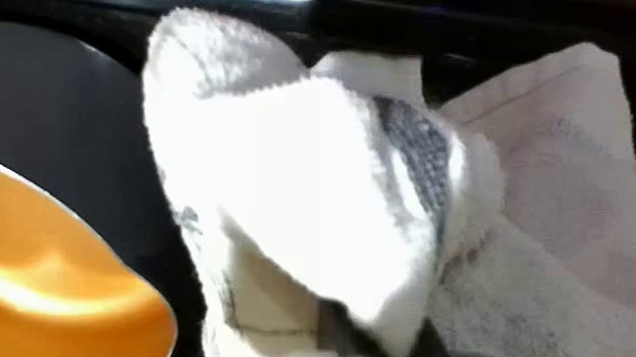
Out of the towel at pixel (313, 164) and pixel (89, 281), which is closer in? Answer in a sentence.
The towel at pixel (313, 164) is closer.
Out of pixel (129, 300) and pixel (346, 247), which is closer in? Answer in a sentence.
Pixel (346, 247) is closer.
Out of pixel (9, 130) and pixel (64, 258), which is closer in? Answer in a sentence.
Pixel (9, 130) is closer.
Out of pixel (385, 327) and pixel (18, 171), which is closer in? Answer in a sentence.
Pixel (385, 327) is closer.
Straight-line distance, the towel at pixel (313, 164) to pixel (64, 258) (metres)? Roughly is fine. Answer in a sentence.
It comes to 0.37 m.
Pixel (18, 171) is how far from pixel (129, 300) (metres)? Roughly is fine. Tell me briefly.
Straight line: 0.21 m.
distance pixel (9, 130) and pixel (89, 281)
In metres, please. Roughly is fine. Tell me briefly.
Best guess: 0.20 m.
